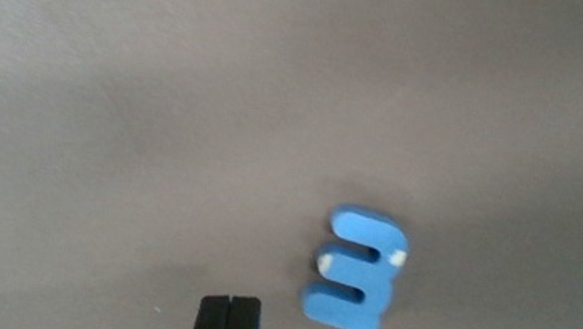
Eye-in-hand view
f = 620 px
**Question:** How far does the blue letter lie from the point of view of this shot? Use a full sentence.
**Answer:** From where the picture was taken, the blue letter is about 0.186 m away.

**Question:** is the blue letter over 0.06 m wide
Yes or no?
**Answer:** No.

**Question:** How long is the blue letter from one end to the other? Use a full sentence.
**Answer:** The estimated length of the blue letter is 0.038 m.

